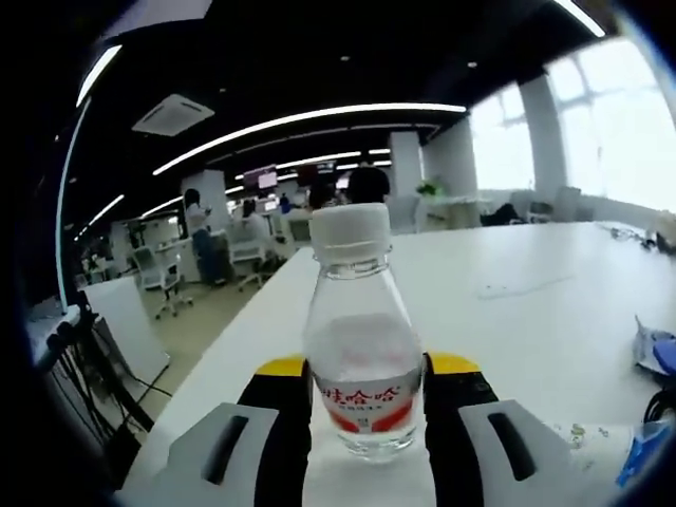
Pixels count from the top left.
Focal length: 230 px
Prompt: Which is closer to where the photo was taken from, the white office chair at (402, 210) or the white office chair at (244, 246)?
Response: It's the white office chair at (402, 210).

